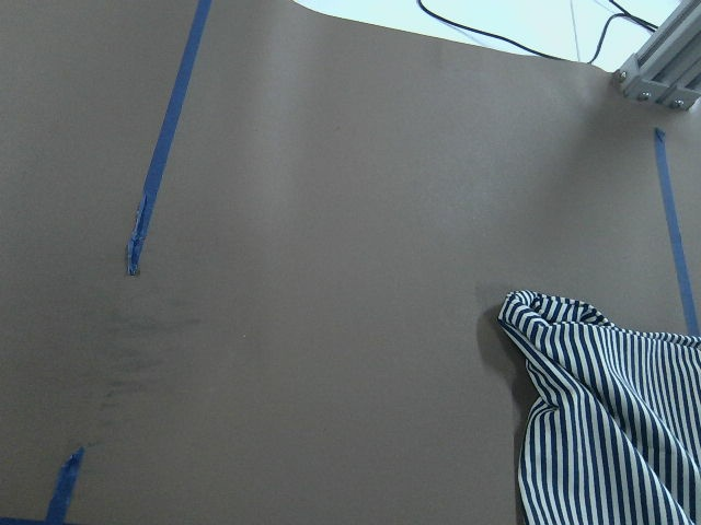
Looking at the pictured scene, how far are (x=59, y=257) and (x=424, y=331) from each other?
23.6 cm

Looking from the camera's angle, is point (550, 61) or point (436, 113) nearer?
point (436, 113)

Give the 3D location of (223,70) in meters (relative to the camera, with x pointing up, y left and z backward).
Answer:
(0.151, 0.098, -0.393)

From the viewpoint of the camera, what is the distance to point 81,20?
1.276ft

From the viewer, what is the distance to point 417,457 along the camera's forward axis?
30.5cm

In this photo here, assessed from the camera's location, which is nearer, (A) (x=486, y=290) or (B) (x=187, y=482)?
(B) (x=187, y=482)

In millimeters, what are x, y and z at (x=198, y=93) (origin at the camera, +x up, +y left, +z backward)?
(129, 114, -381)

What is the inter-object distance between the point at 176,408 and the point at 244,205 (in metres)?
0.140

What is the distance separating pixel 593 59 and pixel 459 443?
1.749 ft

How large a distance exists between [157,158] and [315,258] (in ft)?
0.432

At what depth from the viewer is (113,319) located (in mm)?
307

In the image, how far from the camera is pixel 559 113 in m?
0.435

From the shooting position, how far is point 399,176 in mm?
382

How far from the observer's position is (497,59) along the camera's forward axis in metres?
0.448

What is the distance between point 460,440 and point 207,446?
5.94 inches

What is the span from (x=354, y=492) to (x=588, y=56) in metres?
0.591

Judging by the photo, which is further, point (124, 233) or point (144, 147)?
point (144, 147)

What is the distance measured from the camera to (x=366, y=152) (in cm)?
38.6

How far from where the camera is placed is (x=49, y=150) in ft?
1.124

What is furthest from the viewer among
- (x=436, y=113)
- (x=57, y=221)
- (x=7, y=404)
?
(x=436, y=113)

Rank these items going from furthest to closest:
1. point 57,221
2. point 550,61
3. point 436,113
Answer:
point 550,61 > point 436,113 > point 57,221

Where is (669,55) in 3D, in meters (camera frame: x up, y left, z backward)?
(0.169, -0.256, -0.406)

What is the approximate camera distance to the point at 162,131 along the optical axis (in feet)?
1.190
